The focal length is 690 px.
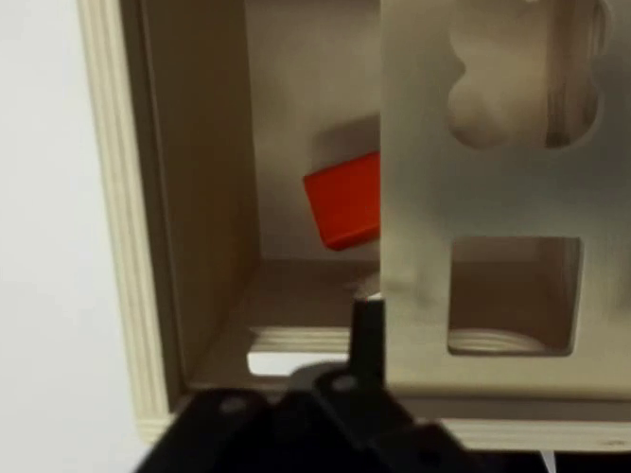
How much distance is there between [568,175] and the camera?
0.173 m

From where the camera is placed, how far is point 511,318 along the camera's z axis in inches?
8.00

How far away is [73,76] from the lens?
0.310 meters

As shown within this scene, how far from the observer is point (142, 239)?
190 millimetres

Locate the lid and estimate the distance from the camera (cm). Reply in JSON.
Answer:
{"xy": [626, 33], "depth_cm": 16.2}

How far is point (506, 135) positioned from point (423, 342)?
0.202 ft

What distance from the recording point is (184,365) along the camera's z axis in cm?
21.5

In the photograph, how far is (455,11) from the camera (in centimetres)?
17.4

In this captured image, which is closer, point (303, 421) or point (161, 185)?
point (303, 421)

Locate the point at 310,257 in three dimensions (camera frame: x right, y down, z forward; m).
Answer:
(-0.002, 0.010, 0.317)

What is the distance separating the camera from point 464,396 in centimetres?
19.4

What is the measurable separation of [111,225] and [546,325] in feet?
0.411

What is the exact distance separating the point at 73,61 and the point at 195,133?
0.111 meters

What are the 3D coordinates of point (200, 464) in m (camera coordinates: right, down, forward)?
(-0.016, 0.033, 0.101)

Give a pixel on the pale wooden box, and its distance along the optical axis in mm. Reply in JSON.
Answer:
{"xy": [115, 175], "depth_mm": 186}

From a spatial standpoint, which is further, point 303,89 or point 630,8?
point 303,89

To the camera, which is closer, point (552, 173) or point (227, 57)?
point (552, 173)

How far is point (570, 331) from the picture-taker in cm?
18.7

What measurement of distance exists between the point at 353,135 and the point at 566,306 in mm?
134
